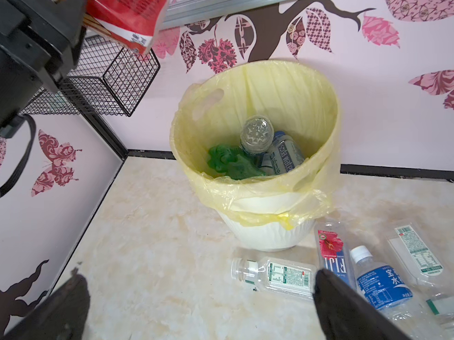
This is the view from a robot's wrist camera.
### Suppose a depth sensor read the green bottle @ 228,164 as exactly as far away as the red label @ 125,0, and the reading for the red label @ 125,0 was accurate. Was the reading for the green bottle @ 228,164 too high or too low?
too low

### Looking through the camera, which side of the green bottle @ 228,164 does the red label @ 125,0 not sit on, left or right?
right

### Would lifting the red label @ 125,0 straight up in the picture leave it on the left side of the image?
yes

